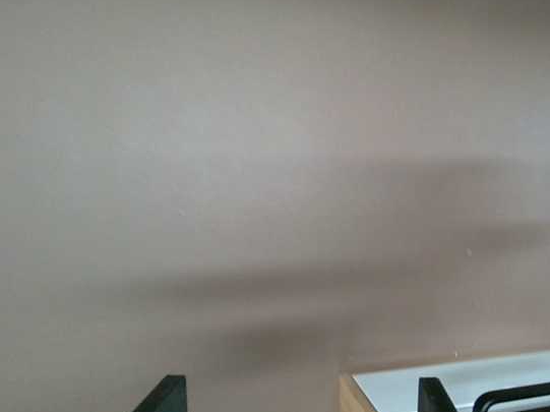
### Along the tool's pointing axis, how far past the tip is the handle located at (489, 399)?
20.3 centimeters

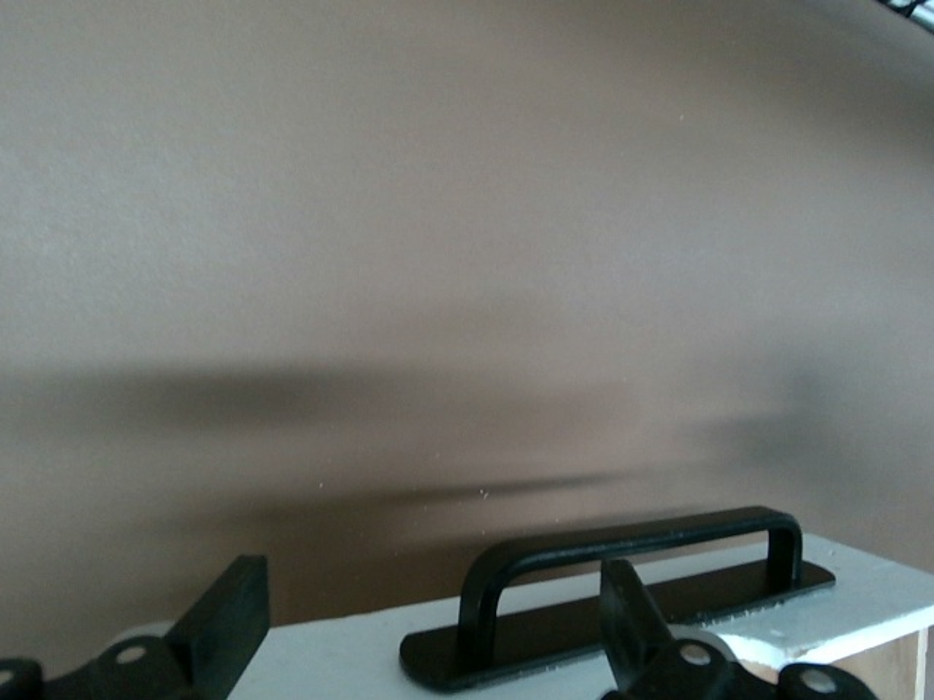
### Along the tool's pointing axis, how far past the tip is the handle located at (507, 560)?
2.5 centimeters

